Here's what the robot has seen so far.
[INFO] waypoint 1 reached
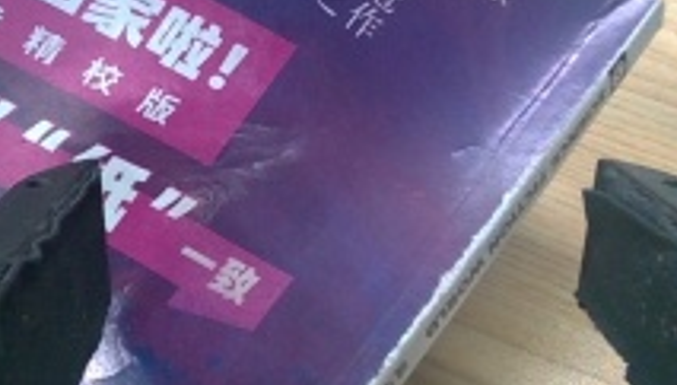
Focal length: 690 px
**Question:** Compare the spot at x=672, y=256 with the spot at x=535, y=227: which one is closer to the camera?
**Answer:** the spot at x=672, y=256

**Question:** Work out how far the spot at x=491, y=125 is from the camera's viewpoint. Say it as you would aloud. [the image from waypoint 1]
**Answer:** four inches

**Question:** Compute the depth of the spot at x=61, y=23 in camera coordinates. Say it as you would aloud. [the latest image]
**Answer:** four inches

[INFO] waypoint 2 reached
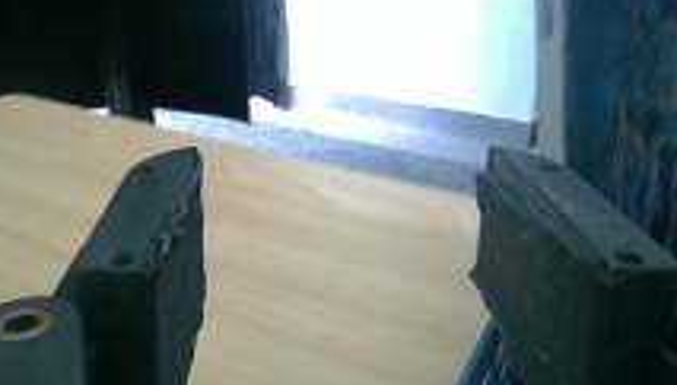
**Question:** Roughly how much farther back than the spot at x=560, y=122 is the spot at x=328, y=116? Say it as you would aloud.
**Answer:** seventy-three inches

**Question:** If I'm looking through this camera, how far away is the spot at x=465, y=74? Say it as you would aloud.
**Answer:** seventy-one inches

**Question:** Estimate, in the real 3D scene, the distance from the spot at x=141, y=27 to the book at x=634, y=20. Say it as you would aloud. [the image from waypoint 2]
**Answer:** fifty-eight inches

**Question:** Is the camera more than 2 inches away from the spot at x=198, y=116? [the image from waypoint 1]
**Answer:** yep

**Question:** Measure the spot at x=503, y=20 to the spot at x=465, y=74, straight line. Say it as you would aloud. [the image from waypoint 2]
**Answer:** seven inches

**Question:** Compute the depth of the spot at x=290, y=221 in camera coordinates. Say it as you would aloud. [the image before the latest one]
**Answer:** four inches

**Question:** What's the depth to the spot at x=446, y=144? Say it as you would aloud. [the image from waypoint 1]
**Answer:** four inches

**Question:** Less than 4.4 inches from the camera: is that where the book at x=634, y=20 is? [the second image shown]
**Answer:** nope

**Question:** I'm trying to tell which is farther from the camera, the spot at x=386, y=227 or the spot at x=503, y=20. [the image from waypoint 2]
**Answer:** the spot at x=503, y=20

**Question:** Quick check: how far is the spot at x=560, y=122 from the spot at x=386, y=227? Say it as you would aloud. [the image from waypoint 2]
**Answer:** ten inches

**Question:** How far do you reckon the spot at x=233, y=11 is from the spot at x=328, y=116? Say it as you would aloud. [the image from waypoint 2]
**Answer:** twenty-five inches

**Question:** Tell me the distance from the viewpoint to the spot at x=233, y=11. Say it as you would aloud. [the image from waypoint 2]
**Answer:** fifty-eight inches

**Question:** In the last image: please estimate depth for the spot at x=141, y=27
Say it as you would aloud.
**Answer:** sixty-one inches

